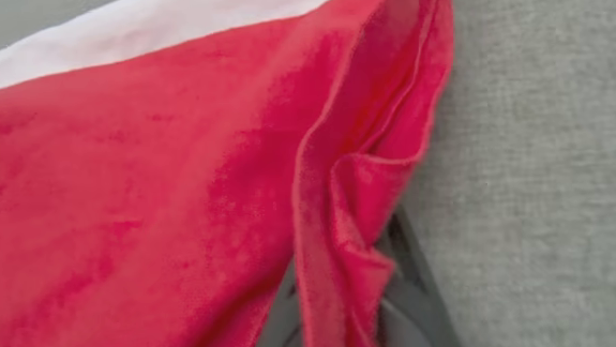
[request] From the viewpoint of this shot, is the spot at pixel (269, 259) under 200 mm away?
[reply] yes
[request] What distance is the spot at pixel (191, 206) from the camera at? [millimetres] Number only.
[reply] 112
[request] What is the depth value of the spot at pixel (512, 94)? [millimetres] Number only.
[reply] 108
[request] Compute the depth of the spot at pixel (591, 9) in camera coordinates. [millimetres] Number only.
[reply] 114
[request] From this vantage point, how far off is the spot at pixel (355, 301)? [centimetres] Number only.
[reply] 8.1
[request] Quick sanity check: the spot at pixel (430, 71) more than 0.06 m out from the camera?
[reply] yes
